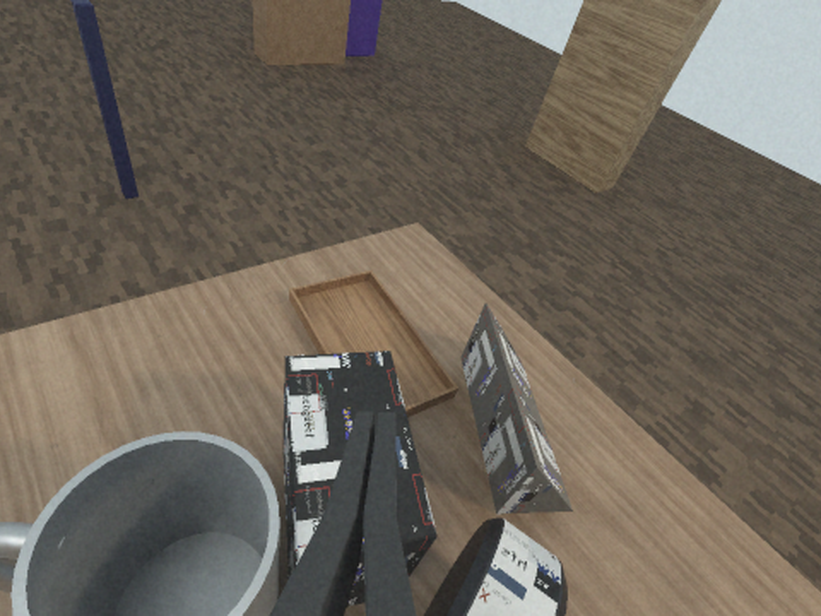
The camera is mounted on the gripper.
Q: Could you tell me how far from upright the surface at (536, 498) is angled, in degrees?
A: 0 deg
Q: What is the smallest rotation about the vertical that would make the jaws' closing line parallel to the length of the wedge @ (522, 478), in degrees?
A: 82 deg
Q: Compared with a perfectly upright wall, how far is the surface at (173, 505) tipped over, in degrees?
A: 0 deg
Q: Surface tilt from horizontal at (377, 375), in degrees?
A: 0 deg
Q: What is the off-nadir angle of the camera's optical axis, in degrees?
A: 47 deg
